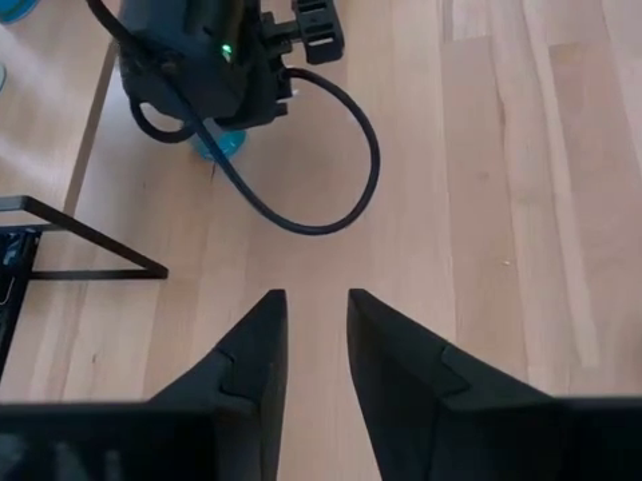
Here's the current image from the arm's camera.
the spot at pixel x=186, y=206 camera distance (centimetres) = 46.2
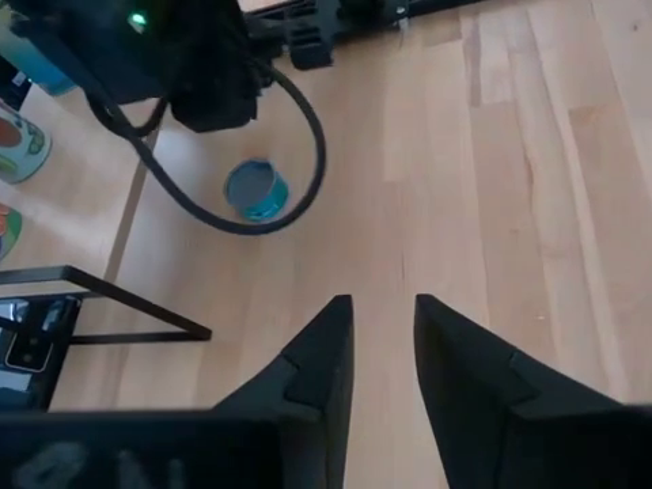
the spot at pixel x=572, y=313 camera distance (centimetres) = 34.7
